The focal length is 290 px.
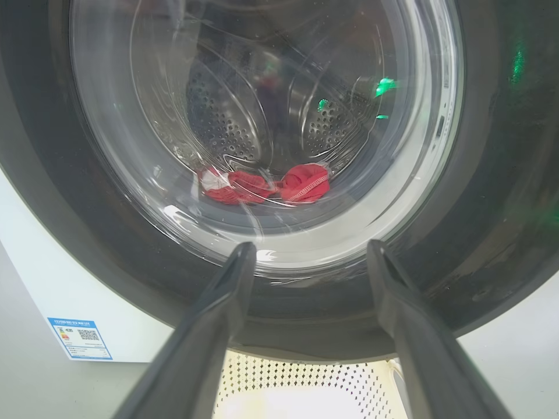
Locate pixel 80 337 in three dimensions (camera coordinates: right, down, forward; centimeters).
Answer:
(-30.6, 19.9, 45.3)

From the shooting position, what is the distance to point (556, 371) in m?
0.566

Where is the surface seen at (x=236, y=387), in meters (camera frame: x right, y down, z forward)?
(-0.071, 0.294, 0.460)

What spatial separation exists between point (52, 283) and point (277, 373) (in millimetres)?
364

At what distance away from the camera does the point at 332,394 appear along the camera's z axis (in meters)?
0.491

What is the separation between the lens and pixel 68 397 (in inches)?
17.49

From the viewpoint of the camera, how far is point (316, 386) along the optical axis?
0.496 m

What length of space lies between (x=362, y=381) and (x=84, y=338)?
46.2cm

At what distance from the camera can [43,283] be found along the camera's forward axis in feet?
1.286

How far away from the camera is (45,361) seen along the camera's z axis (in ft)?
1.595

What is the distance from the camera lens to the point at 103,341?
46.1 centimetres

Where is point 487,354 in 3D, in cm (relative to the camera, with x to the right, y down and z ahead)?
(48.5, 33.9, 58.8)

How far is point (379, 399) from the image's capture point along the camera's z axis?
448mm

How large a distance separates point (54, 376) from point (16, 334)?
4.74 inches

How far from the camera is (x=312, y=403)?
0.479 metres
